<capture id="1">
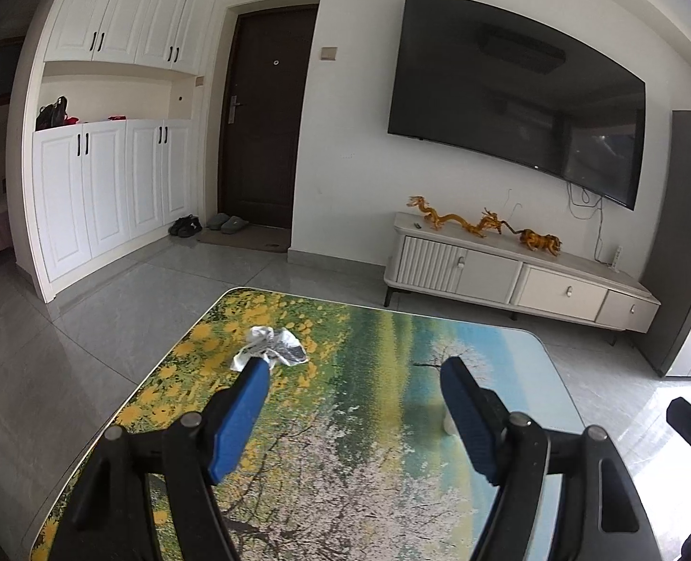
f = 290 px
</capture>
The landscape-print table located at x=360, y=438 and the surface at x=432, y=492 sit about 95 mm from each other.
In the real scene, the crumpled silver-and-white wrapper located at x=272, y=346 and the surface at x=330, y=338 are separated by 113 mm, point to point.
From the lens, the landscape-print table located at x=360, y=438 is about 269 mm away.
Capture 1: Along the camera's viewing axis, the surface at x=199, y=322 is 412 mm out.
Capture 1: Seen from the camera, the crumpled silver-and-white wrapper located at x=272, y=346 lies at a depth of 322 mm.
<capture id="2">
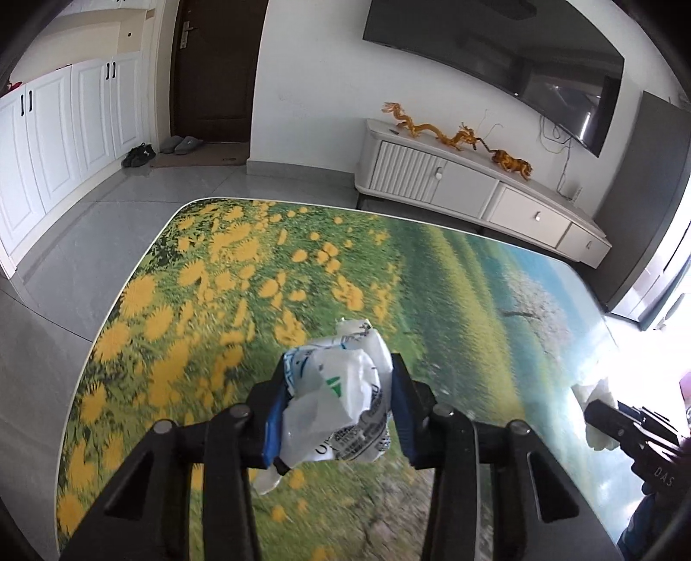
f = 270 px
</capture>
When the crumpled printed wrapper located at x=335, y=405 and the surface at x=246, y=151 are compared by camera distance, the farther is the surface at x=246, y=151.
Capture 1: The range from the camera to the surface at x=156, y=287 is 1341 mm.
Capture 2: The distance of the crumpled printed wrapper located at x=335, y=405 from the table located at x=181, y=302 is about 143 mm.
